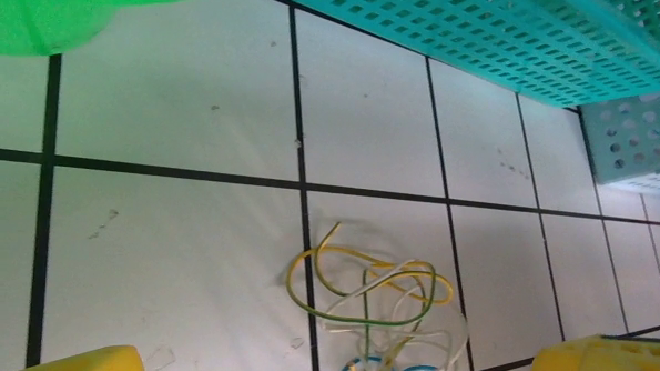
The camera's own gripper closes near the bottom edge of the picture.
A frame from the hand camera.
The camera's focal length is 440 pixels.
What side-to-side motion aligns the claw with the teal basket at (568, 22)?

Right 10.9 centimetres

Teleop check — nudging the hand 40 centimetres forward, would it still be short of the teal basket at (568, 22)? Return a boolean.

False

